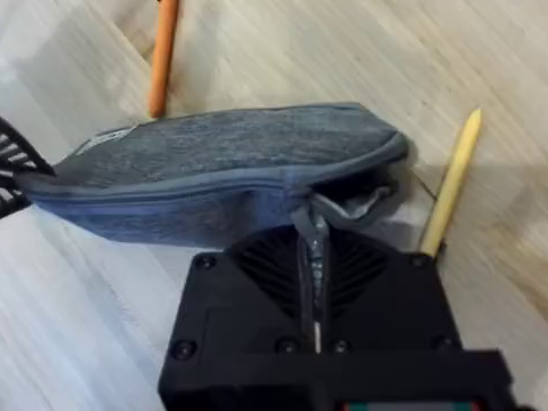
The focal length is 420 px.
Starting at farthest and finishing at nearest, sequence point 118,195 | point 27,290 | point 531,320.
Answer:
point 27,290 > point 531,320 > point 118,195

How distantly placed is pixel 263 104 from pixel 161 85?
0.250 feet

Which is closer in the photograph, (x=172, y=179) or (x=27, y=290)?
(x=172, y=179)

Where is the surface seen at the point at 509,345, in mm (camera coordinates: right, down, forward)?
(145, 87, 247)

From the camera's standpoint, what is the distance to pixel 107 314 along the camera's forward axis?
0.34 m

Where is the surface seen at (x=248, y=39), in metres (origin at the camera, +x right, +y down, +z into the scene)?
(-0.017, -0.115, 0.291)

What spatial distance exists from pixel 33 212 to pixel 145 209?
0.19 metres

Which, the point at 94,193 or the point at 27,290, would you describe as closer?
the point at 94,193

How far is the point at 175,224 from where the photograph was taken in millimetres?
236

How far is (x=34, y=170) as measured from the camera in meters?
0.25

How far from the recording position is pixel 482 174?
0.25 meters

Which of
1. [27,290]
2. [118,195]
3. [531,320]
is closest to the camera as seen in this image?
[118,195]

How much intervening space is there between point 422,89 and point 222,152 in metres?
0.13

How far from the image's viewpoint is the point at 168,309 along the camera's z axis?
1.055 feet

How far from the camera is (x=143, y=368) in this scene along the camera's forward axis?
33.1cm

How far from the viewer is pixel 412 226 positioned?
10.31 inches

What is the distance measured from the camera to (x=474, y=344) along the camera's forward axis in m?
0.25

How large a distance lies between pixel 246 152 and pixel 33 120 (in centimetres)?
22.2

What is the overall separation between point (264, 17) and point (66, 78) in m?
0.17

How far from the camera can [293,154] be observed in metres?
0.22

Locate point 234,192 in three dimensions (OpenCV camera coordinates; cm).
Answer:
(-2.0, -0.7, 21.7)

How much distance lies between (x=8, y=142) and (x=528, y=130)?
0.30 m
